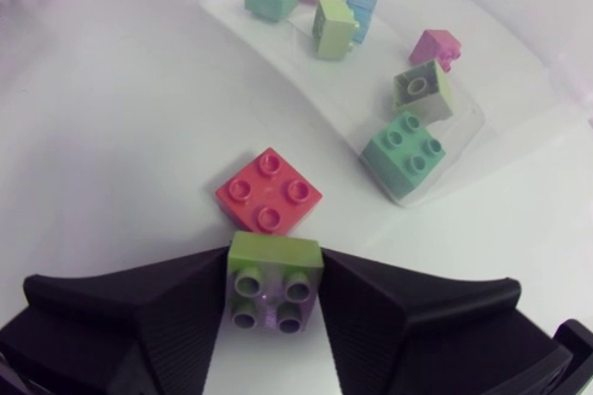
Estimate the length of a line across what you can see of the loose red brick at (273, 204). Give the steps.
True span ≈ 3.1 cm
Edge pixels: (239, 170), (294, 225)
Span in the image = √((294 − 239)² + (225 − 170)²) = 78 px
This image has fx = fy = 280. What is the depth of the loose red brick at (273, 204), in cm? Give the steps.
Distance = focal length × true span / span in the image = 280 × 3.1 / 78 = 11.1 cm
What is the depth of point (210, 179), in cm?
12.9
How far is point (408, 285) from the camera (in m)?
0.067
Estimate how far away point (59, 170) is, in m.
0.123
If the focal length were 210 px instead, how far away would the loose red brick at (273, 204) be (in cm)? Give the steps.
Distance = focal length × true span / span in the image = 210 × 3.1 / 78 = 8.3 cm
